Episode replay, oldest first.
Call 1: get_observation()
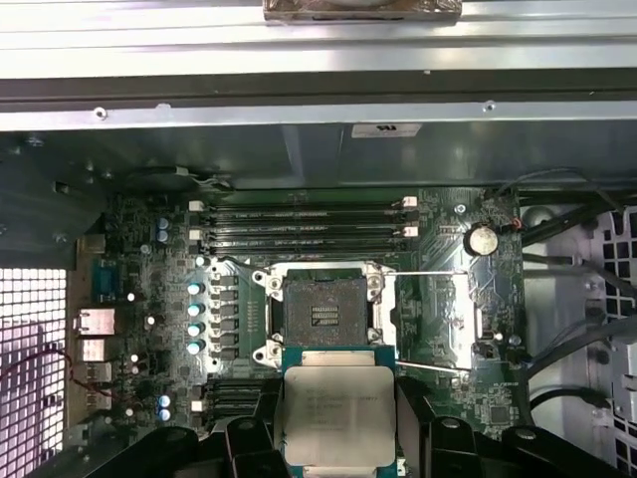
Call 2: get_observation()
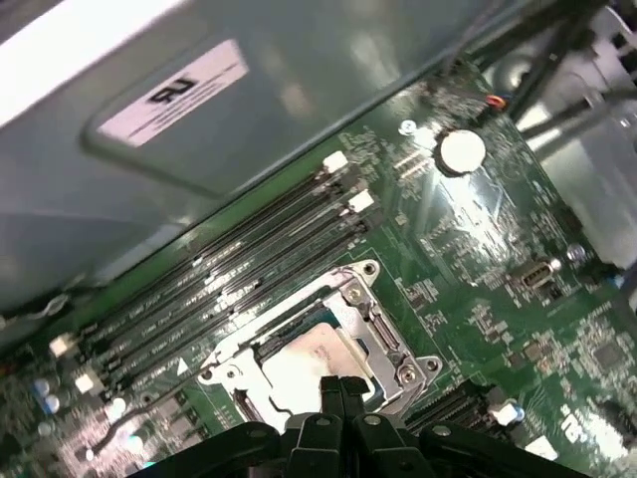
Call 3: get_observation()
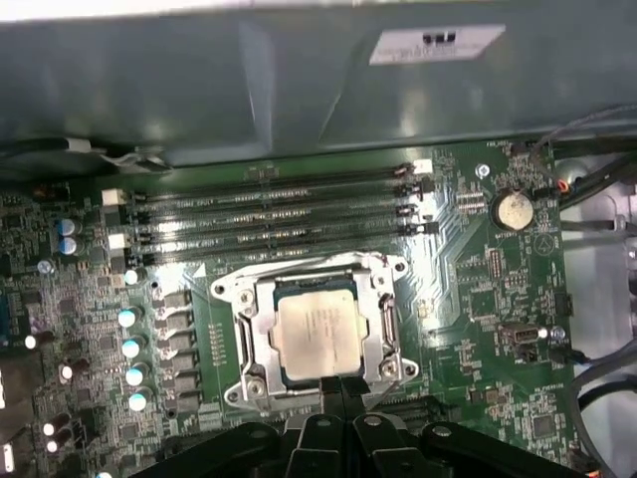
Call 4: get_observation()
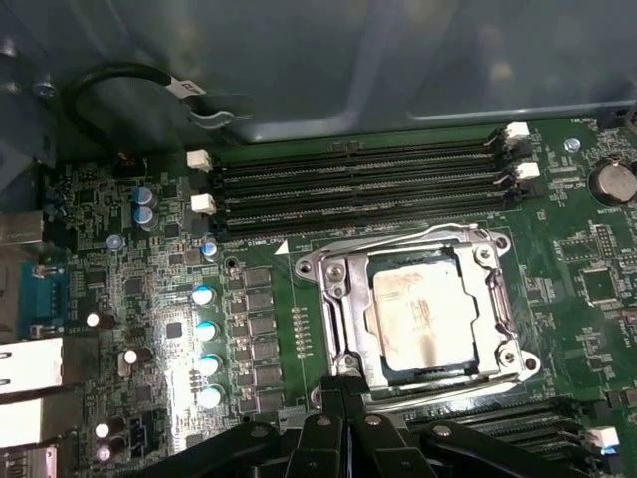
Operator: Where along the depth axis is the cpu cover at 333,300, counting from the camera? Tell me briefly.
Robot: Looks like 0.171 metres.
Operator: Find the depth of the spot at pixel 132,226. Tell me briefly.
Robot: It's 0.177 metres away.
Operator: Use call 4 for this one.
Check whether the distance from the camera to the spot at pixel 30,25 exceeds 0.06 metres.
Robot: yes
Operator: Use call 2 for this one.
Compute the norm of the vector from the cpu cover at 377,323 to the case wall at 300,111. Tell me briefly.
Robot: Estimated: 0.102 metres.
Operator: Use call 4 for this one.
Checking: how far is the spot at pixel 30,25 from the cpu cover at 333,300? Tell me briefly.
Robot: Estimated: 0.138 metres.
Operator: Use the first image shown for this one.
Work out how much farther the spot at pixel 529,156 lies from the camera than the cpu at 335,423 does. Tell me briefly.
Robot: Estimated 0.064 metres.
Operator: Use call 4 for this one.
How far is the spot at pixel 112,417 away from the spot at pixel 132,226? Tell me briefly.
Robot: 0.080 metres or so.
